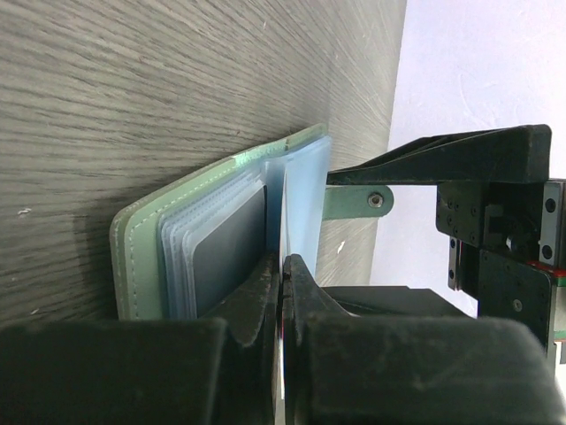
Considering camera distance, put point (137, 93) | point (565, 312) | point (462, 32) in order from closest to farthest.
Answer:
point (137, 93) < point (565, 312) < point (462, 32)

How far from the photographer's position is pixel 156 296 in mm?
92

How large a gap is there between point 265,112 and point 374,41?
0.26m

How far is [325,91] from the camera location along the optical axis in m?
0.23

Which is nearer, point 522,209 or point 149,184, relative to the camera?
point 149,184

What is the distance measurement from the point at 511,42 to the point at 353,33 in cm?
39.8

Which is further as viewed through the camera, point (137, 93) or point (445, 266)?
point (445, 266)

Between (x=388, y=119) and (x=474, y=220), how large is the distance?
1.292 ft

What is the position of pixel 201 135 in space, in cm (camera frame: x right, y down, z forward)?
(-2.4, -2.3, 11.4)

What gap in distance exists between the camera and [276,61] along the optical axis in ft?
0.52

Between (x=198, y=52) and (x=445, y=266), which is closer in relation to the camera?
(x=198, y=52)

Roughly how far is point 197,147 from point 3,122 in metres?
0.06

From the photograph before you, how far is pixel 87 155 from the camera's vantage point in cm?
7.7

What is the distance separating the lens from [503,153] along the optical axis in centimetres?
15.4

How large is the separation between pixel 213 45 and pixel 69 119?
0.183ft

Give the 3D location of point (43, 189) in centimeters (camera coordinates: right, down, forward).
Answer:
(-4.3, -0.4, 6.9)

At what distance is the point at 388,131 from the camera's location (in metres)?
0.58

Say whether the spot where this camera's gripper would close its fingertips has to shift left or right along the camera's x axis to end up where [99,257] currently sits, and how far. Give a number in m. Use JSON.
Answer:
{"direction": "left", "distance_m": 0.039}

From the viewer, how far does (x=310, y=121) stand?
0.695 ft

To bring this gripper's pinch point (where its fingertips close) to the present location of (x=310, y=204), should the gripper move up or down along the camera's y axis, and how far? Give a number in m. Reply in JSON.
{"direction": "up", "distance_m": 0.023}

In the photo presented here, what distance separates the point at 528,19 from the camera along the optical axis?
0.53 meters

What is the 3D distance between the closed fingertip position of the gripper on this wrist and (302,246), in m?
0.04

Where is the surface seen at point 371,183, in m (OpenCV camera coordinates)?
(0.048, -0.015, 0.205)

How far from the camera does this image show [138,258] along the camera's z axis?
0.279 feet

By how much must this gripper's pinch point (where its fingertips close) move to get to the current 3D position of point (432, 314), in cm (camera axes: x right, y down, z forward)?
(8.4, 3.7, 5.9)

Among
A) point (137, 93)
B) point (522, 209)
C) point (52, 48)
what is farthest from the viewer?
point (522, 209)

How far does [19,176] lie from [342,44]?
0.23m
